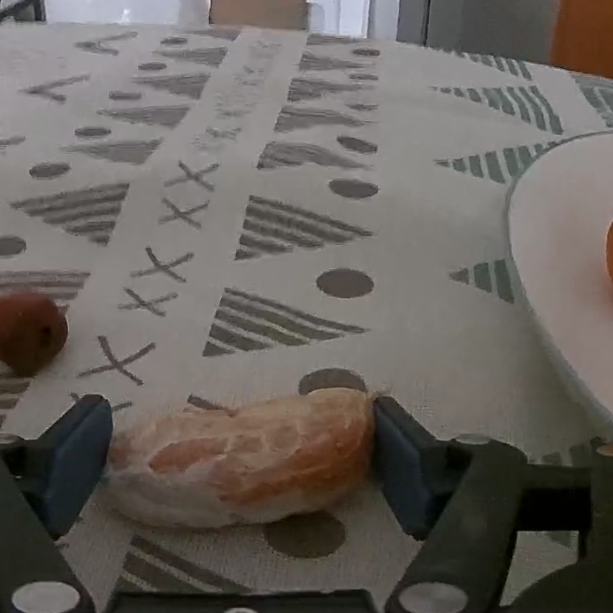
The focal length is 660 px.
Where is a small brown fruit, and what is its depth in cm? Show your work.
Location: (27, 331)
Opposite edges: (1, 299), (51, 360)
Size in the image = √((51 − 1)² + (360 − 299)²) = 79 px
True size ≈ 2.3 cm
Depth = focal length × true size ÷ size in the image = 660 × 2.3 ÷ 79 = 19.2 cm
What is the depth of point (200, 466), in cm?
12.1
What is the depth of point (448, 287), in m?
0.216
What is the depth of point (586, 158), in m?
0.224
